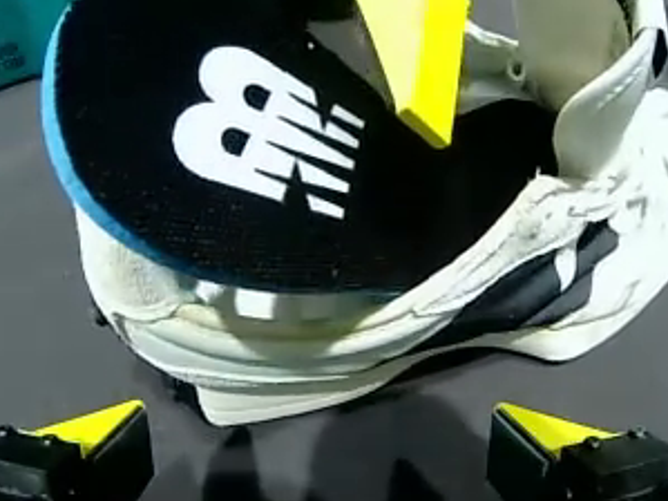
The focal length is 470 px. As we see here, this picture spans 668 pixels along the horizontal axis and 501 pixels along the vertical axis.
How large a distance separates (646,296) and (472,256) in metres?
0.115

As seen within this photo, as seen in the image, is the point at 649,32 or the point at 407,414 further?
the point at 407,414

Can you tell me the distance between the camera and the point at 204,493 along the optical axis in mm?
175

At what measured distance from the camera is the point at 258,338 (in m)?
0.118

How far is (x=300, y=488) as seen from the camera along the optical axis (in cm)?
17.6

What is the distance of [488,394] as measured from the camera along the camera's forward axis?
0.192 m

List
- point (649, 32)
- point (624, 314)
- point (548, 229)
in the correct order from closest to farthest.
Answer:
point (649, 32) < point (548, 229) < point (624, 314)

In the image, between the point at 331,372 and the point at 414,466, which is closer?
the point at 331,372

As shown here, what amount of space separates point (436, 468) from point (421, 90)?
0.504 ft

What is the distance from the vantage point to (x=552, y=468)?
0.242 feet

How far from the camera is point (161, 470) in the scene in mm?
179

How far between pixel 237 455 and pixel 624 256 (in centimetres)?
17.5

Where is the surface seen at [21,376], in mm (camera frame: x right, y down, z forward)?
(-159, 64, 196)

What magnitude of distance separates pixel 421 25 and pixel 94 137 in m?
0.070

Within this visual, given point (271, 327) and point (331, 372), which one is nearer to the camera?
point (271, 327)

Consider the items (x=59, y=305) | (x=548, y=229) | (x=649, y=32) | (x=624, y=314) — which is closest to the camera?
(x=649, y=32)

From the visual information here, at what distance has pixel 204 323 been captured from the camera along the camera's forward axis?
11.5 centimetres

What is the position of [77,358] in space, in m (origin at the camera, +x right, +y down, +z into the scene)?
(-0.124, 0.053, 0.201)

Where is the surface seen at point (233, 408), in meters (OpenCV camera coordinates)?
(-0.040, 0.062, 0.177)

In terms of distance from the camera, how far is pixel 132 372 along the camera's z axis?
19.9cm

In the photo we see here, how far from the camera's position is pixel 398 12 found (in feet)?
0.299

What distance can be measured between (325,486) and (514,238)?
12.9 centimetres

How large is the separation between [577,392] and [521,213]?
0.430 feet
